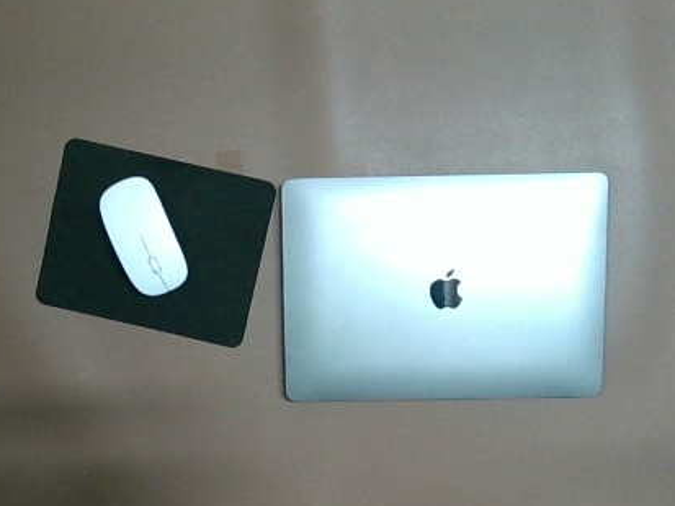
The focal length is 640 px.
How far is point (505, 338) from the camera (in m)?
0.60
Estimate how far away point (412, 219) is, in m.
0.59
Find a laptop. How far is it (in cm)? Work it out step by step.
Position in the image: (453, 284)
Edge pixels: (282, 290), (603, 284)
Apparent size = sqrt((603 - 282)^2 + (290 - 284)^2) = 321 px
Real size ≈ 30.1 cm
Distance from the camera = focal length * real size / apparent size = 640 * 30.1 / 321 = 60.0 cm
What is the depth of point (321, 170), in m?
0.59
